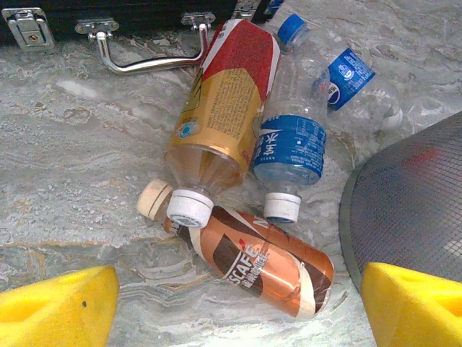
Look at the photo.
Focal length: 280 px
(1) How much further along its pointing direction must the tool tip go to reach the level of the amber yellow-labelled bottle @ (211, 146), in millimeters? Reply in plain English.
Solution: The gripper's remaining advance to be level with the amber yellow-labelled bottle @ (211, 146) is 113 mm.
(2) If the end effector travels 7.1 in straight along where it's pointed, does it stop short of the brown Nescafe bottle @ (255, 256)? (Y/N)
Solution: N
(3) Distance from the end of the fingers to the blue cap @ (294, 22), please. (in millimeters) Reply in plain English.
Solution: The separation between the fingertips and the blue cap @ (294, 22) measures 304 mm.
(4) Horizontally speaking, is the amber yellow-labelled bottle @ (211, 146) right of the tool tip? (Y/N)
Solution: N
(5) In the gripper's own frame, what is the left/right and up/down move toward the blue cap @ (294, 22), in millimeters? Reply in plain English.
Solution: To line the gripper up with the blue cap @ (294, 22) in its own frame, it should move 61 mm right and 89 mm up.
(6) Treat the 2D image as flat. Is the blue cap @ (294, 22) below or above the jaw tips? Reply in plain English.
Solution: In the 2D image, the blue cap @ (294, 22) is above the jaw tips.
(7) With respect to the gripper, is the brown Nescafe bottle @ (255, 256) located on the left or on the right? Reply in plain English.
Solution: To line up with the brown Nescafe bottle @ (255, 256), the gripper must shift right.
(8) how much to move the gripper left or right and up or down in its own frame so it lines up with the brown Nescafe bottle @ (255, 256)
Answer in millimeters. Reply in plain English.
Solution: Aligning the claw with the brown Nescafe bottle @ (255, 256) in the gripper frame takes 13 mm right and 72 mm down.
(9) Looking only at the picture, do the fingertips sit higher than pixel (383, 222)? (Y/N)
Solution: N.
